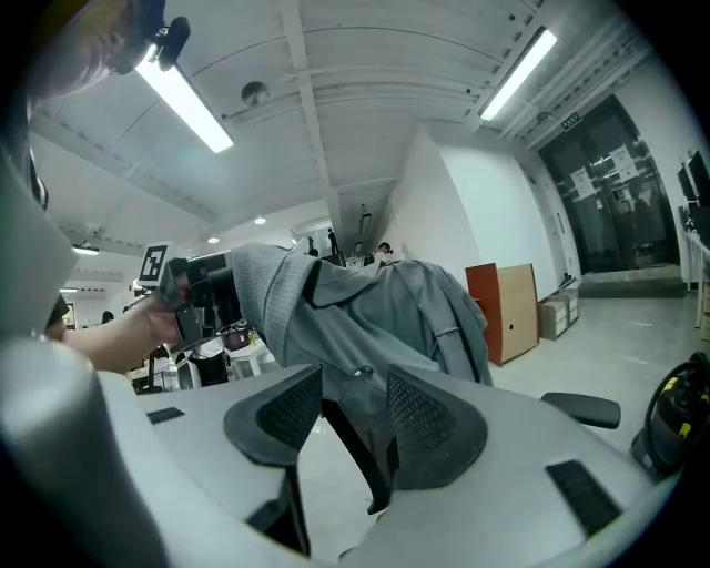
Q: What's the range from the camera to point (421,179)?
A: Approximately 207.3 cm.
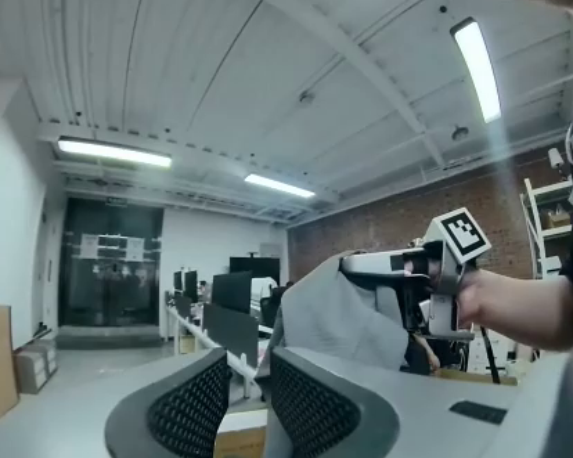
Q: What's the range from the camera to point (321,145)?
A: Approximately 286.4 cm.
